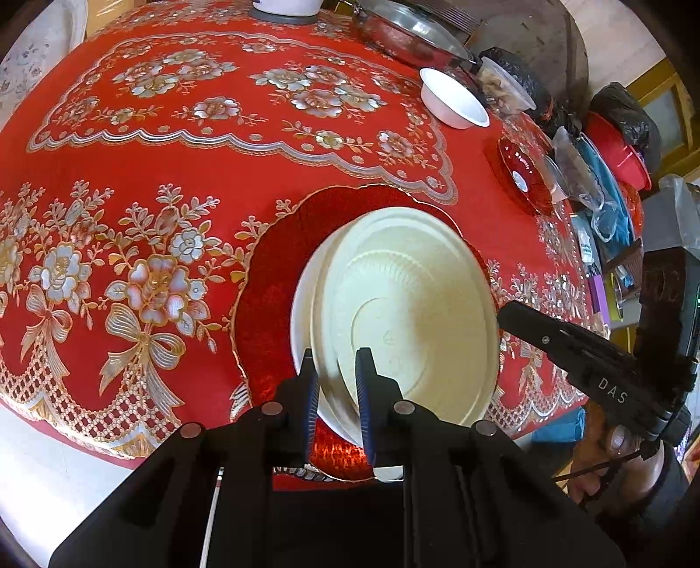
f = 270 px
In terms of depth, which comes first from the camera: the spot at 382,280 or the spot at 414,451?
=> The spot at 414,451.
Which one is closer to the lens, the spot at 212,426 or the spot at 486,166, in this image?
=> The spot at 212,426.
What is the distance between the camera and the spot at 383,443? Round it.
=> 7 centimetres.
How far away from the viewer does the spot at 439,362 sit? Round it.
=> 17 centimetres.
